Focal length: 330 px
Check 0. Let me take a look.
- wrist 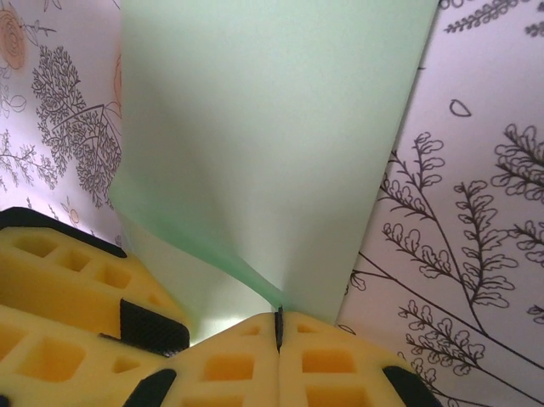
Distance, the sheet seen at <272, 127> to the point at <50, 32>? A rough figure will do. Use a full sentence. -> A straight line from the sheet seen at <272, 127> to the point at <50, 32> would be 12 cm long.
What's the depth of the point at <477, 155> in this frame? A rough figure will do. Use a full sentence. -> In camera coordinates, the point at <477, 155> has a depth of 6 cm.
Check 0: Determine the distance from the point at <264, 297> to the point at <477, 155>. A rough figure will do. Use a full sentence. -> The actual distance between the point at <264, 297> and the point at <477, 155> is close to 7 cm.
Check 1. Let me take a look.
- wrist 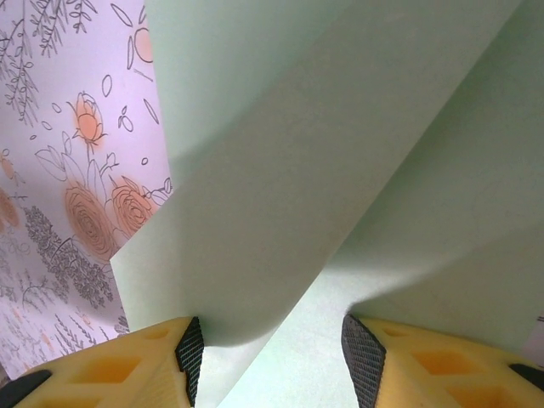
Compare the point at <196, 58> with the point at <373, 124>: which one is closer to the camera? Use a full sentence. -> Depth-wise, of the point at <196, 58> and the point at <373, 124>, the nearer is the point at <373, 124>.
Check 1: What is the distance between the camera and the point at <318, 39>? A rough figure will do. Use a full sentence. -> The point at <318, 39> lies at roughly 6 cm from the camera.
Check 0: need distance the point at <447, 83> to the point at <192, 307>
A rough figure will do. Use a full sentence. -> The actual distance between the point at <447, 83> and the point at <192, 307> is close to 10 cm.
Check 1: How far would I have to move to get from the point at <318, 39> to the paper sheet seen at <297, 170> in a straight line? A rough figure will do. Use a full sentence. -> The straight-line distance between the point at <318, 39> and the paper sheet seen at <297, 170> is 3 cm.
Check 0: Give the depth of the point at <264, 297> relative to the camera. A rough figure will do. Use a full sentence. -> From the lens, the point at <264, 297> is about 10 cm away.
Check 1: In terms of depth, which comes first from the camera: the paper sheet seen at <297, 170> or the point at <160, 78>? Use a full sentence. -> Weighing the paper sheet seen at <297, 170> against the point at <160, 78> for camera distance, the nearer is the paper sheet seen at <297, 170>.
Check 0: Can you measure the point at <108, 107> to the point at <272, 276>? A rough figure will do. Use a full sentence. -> The point at <108, 107> and the point at <272, 276> sit about 9 cm from each other.
